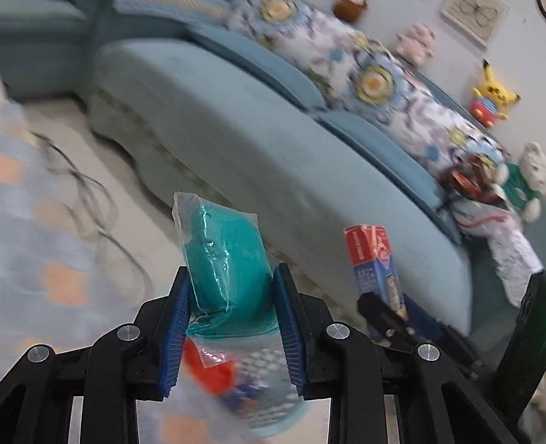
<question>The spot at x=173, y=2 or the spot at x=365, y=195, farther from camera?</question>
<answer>Out of the spot at x=173, y=2 and the spot at x=365, y=195, the one further from the camera is the spot at x=173, y=2.</answer>
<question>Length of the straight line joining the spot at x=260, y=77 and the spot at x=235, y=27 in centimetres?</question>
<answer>distance from the spot at x=260, y=77 to the spot at x=235, y=27 is roughly 40.4 centimetres</answer>
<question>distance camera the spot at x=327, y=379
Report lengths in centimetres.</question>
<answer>The z-distance from the camera to the spot at x=327, y=379 is 6.8 centimetres.</answer>
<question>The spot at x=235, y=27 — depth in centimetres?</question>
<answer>The camera sees the spot at x=235, y=27 at a depth of 118.4 centimetres.</answer>
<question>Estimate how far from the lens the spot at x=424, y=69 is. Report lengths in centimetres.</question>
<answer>Seen from the camera, the spot at x=424, y=69 lies at a depth of 119.2 centimetres.</answer>
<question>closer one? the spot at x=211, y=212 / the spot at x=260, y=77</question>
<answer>Of the spot at x=260, y=77 and the spot at x=211, y=212, the one nearer the lens is the spot at x=211, y=212.</answer>
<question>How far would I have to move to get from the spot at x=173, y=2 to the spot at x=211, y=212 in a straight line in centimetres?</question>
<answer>The vector from the spot at x=173, y=2 to the spot at x=211, y=212 has a length of 122.1 centimetres.</answer>
